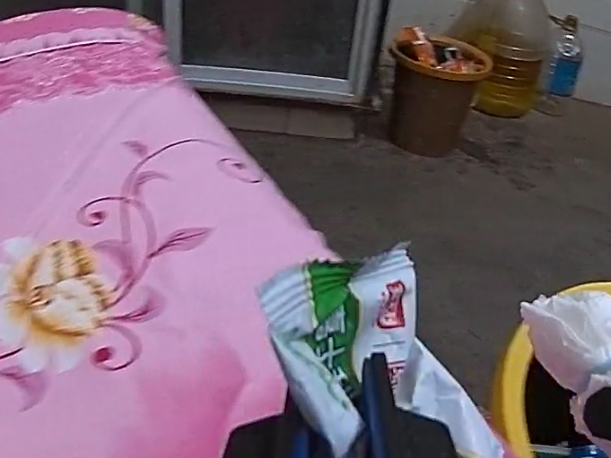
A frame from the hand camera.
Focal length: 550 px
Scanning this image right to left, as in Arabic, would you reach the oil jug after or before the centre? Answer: Before.
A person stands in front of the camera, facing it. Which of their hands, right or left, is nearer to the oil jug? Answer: Left.
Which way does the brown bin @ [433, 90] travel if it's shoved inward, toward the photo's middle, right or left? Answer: Left.
